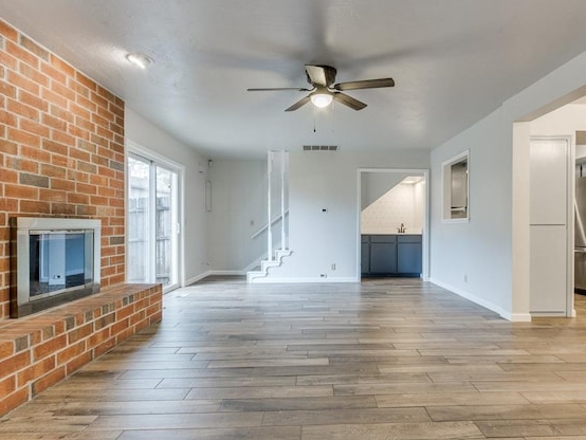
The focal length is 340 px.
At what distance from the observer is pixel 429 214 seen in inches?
254

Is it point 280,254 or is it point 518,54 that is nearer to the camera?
point 518,54

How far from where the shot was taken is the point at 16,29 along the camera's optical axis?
2372mm

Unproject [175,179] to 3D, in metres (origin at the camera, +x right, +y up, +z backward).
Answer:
(-1.97, 0.68, -5.66)

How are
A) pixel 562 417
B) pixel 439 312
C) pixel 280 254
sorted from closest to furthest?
pixel 562 417 → pixel 439 312 → pixel 280 254

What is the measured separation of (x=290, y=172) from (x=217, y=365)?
4444 millimetres

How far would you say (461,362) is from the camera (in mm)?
2641

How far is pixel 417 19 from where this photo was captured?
2.25 metres

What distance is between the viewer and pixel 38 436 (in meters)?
1.71

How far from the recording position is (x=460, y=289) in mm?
5181

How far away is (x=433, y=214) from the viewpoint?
249 inches

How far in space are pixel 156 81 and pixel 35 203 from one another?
60.3 inches

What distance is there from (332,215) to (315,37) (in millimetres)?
4274

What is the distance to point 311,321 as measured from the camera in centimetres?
382

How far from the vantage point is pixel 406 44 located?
2.58 meters

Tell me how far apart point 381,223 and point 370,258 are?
122cm

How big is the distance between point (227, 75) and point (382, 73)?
140 centimetres

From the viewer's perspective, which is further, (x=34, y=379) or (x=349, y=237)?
(x=349, y=237)

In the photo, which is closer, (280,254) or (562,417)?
(562,417)

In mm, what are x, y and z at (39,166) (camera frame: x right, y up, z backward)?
(-1976, 417, -2636)

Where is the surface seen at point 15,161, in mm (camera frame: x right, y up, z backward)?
(-1973, 417, -2401)

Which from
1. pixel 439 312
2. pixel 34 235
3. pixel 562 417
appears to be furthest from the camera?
pixel 439 312

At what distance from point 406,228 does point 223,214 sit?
4.25 m
